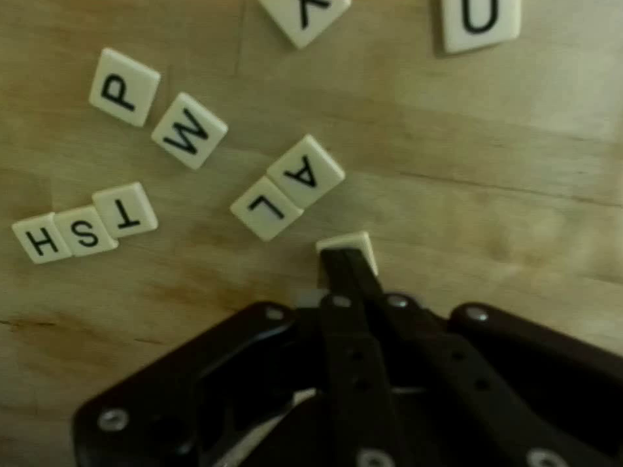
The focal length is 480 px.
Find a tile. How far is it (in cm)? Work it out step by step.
Position in the image: (188, 134)
Opposite edges: (165, 114), (213, 150)
Apparent size = √((213 - 165)² + (150 - 114)²) = 60 px
Real size ≈ 1.9 cm
Distance = focal length · real size / apparent size = 480 · 1.9 / 60 = 15.2 cm
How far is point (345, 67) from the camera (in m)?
0.143
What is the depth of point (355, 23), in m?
0.136
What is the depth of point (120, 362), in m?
0.220
